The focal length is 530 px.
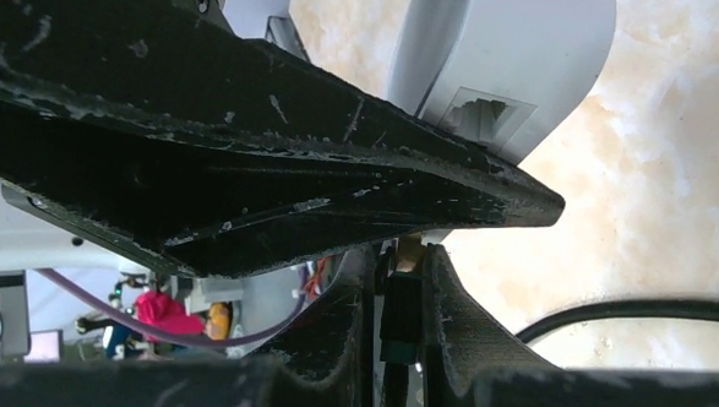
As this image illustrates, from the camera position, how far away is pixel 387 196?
0.344 ft

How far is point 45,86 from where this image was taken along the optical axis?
5.4 centimetres

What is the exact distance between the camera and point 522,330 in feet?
0.834

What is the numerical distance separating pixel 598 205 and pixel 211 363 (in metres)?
0.201

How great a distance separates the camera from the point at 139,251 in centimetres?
9.9

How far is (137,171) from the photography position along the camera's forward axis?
8.9 cm

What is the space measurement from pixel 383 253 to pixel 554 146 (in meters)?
0.130

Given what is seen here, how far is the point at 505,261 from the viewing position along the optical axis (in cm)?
26.4

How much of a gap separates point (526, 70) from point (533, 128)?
1.4cm

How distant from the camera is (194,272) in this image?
0.372ft

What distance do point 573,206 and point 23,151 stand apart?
19.9 centimetres

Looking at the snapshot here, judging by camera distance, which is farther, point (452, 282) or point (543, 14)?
point (452, 282)

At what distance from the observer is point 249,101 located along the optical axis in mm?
70

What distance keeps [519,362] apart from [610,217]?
5.93 inches

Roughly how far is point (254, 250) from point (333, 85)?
0.050m

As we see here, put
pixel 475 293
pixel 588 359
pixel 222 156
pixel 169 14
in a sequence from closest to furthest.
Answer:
pixel 169 14 → pixel 222 156 → pixel 588 359 → pixel 475 293

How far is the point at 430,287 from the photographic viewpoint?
0.108 m

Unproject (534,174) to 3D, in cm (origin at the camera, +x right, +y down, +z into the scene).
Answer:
(8.2, -1.3, 24.0)

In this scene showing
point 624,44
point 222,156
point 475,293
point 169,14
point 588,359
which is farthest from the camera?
point 475,293

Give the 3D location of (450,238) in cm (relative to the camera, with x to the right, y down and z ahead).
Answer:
(5.4, 2.0, 31.0)

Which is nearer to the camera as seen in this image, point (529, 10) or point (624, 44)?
point (529, 10)

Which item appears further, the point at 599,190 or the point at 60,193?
the point at 599,190

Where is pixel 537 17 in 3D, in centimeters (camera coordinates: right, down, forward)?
(2.4, -2.5, 6.9)
